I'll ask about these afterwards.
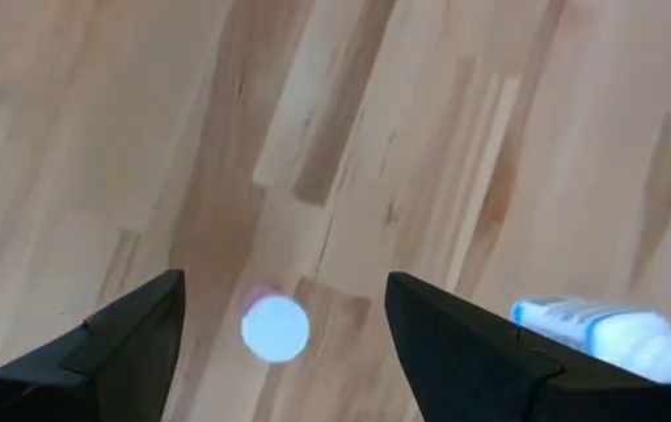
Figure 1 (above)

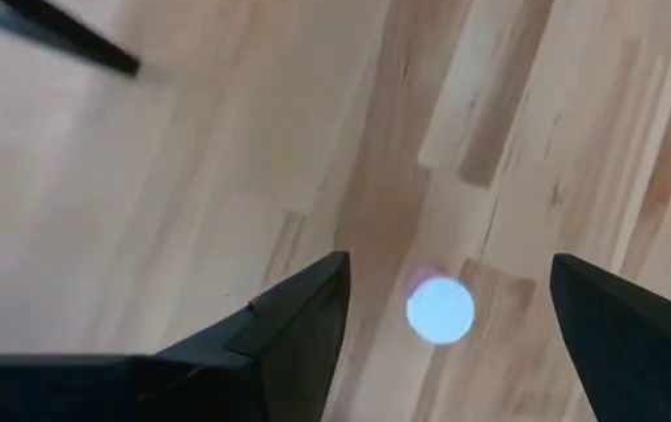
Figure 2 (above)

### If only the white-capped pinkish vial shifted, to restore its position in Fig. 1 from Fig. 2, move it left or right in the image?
left

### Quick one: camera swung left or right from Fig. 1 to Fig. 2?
left

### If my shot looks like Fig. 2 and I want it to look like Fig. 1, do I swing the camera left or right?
right

